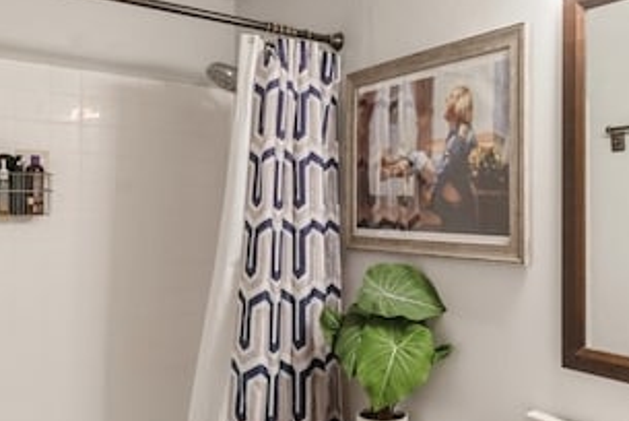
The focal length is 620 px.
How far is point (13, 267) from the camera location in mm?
2217

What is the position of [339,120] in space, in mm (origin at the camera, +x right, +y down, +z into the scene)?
(90, -299, 2060)

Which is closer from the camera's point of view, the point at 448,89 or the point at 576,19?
the point at 576,19

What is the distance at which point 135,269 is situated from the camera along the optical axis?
8.00 feet

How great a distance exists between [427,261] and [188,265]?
117 cm

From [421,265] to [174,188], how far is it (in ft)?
3.88

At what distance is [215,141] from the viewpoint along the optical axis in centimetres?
259

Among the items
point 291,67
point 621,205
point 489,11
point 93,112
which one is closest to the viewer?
point 621,205

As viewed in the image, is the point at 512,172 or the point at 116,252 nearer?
the point at 512,172

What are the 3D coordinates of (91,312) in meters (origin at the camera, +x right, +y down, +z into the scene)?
(-0.79, 0.37, 2.36)

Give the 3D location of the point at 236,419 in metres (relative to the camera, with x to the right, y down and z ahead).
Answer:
(-0.22, 0.60, 1.84)

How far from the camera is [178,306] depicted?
8.27 feet

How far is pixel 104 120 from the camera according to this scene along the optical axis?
7.77 ft

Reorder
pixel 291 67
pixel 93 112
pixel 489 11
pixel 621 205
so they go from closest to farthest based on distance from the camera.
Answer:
pixel 621 205
pixel 489 11
pixel 291 67
pixel 93 112

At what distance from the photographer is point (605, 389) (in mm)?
1243

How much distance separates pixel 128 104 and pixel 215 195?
480 mm

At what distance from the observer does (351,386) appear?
6.53 ft

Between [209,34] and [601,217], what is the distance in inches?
73.3

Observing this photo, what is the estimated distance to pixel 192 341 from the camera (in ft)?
8.33

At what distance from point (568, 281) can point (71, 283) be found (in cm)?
173

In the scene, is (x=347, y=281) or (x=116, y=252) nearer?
(x=347, y=281)

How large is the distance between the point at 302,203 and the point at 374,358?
0.60m

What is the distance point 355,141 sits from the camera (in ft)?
6.43
